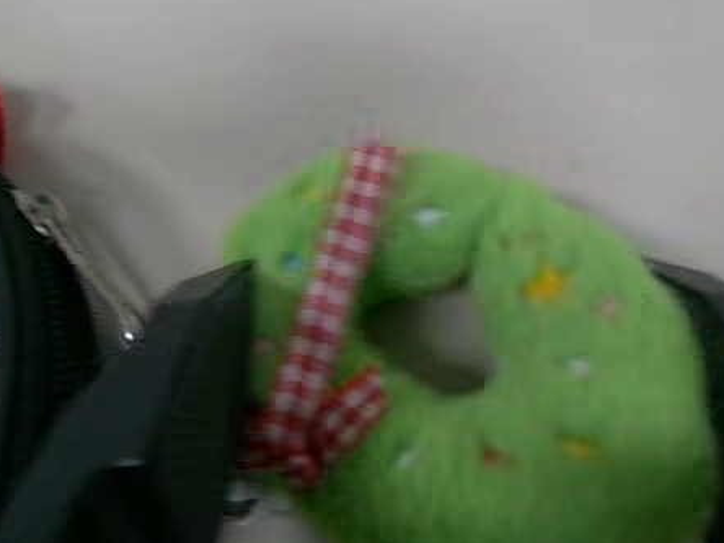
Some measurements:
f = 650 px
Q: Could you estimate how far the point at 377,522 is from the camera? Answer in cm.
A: Around 7.8 centimetres
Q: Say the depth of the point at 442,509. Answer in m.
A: Around 0.076 metres
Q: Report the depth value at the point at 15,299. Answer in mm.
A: Around 94 millimetres
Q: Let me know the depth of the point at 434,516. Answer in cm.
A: Around 7.6 centimetres
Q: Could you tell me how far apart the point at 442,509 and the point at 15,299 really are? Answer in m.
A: Around 0.067 metres
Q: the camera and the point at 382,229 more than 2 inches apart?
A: Yes
